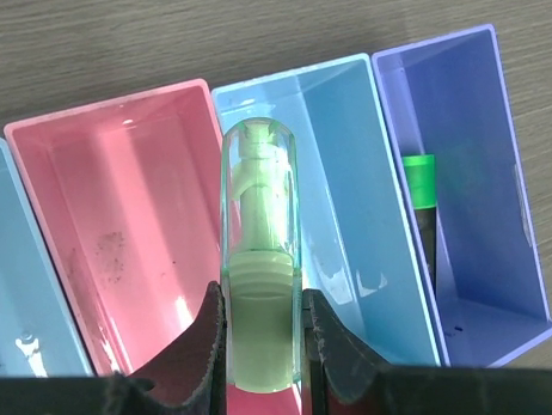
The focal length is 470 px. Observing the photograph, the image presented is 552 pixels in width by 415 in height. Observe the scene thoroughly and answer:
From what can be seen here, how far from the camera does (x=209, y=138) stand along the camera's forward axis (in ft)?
0.66

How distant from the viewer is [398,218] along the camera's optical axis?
0.22 metres

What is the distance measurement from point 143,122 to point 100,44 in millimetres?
43

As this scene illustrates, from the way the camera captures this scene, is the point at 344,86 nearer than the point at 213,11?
Yes

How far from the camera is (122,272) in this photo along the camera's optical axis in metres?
0.24

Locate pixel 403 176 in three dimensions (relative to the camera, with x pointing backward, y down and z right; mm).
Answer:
(-215, -14, 58)

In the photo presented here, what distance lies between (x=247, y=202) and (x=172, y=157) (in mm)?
125

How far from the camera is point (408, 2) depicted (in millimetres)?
298

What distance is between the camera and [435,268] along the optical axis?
303mm

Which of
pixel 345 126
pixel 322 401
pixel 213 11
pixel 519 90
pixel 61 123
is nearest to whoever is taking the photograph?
pixel 322 401

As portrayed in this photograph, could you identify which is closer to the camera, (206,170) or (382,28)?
(206,170)

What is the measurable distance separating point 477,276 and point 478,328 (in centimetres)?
3.6

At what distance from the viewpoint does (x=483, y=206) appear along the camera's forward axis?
0.873 ft

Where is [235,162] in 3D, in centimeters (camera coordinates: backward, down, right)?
(-13.9, -1.3, -1.2)

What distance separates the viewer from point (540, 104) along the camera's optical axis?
33.8 cm

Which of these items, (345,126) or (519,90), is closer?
(345,126)

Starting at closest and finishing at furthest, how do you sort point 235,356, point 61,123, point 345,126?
point 235,356, point 61,123, point 345,126

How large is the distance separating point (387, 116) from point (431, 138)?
8.9 centimetres

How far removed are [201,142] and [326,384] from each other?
165 millimetres

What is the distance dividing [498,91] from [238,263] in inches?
6.99

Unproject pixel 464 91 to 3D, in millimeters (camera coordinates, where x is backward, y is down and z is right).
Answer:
(-253, -62, 101)

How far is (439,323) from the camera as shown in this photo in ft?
0.74

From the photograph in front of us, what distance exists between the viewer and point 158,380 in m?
0.07
